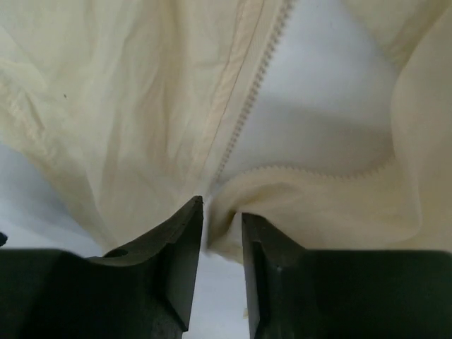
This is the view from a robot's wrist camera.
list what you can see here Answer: Cream fabric with a toothed zip edge, a pale surface under it, and dark gripper fingers at the bottom.
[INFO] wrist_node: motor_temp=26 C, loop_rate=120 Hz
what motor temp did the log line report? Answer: The log reports a motor temp of 26 C.
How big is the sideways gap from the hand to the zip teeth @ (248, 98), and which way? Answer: 1.4 centimetres to the right
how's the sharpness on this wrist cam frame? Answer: It's soft and a bit blurry overall, with little fine detail.
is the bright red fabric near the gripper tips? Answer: There is fabric near the tips, but it's cream or pale yellow, not red.
